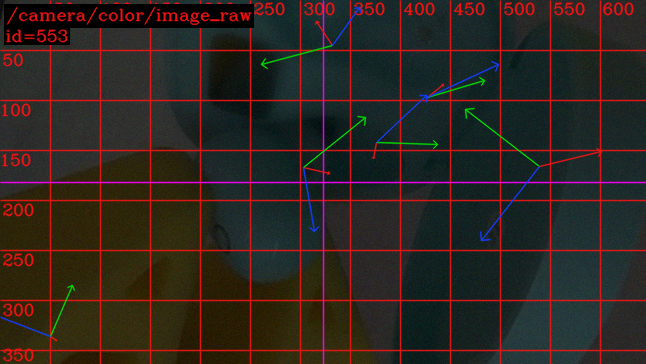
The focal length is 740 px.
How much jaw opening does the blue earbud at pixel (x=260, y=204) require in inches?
0.5 in
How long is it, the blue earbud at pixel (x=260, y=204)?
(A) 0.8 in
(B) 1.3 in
A
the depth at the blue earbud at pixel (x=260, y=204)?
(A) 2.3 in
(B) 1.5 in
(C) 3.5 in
C
